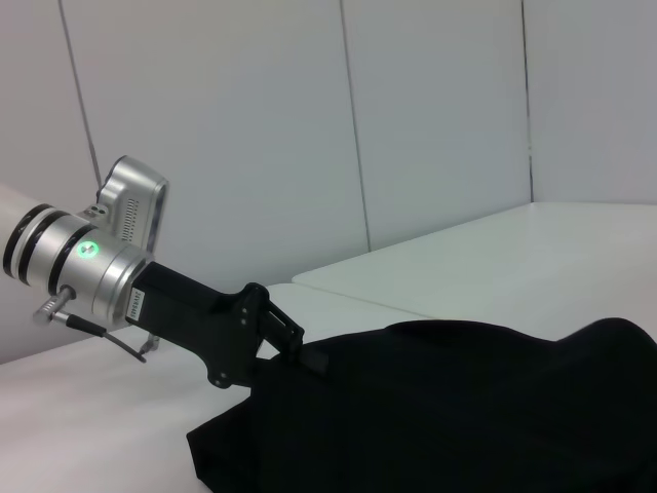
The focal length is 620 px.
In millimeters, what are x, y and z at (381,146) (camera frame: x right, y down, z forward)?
(73, -160, 981)

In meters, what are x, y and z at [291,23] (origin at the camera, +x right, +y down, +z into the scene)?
(-0.061, -0.312, 0.868)

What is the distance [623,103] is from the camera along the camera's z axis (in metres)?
1.005

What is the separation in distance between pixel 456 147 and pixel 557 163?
204mm

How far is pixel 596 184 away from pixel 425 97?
340 millimetres

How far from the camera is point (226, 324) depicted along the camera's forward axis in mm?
441

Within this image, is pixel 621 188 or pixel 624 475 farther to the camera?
pixel 621 188

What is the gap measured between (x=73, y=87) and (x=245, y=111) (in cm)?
21.8

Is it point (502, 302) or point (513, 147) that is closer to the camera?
point (502, 302)

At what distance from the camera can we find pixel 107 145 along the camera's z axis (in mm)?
772

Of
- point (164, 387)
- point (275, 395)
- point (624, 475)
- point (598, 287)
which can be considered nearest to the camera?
point (624, 475)

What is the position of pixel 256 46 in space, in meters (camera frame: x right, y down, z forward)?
(-0.107, -0.273, 0.848)

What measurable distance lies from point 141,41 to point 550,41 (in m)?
0.680

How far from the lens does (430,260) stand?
887mm

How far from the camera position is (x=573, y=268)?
0.752 m

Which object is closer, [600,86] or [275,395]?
[275,395]

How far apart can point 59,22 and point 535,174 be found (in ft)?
2.716

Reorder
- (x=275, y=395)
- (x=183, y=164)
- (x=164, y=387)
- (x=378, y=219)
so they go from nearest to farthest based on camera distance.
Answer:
(x=275, y=395) → (x=164, y=387) → (x=183, y=164) → (x=378, y=219)

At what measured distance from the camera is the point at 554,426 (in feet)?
1.312

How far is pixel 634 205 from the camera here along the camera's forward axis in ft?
3.452

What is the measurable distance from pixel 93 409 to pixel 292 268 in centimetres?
43.4

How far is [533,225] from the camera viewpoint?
101.5 cm

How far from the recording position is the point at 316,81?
2.962 ft
